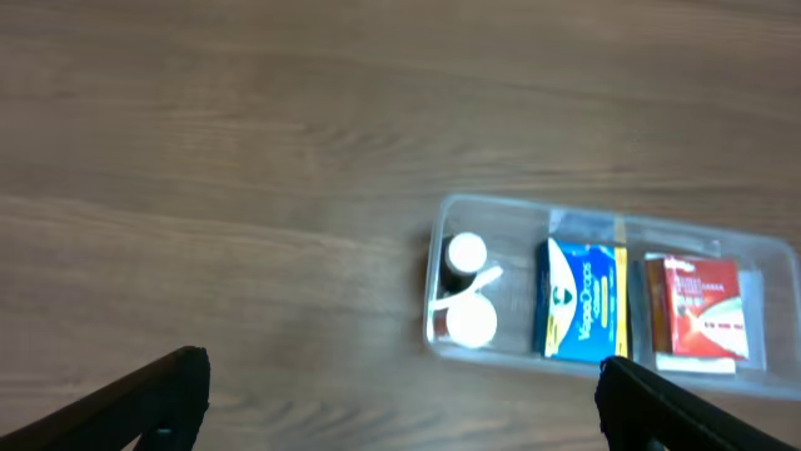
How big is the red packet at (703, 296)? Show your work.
Actual span: about 8.4 cm
Edges: (700, 260), (710, 357)
Span in pixels = sqrt((710 - 700)^2 + (357 - 260)^2) = 98 px
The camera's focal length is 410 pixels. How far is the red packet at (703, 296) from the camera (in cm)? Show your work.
Distance from the camera = focal length * actual span / span in pixels = 410 * 8.4 / 98 = 35.1 cm
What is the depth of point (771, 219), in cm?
46.9
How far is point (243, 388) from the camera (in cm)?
37.6
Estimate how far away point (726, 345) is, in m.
0.345
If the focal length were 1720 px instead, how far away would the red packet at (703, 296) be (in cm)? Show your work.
Distance from the camera = focal length * actual span / span in pixels = 1720 * 8.4 / 98 = 147.4 cm
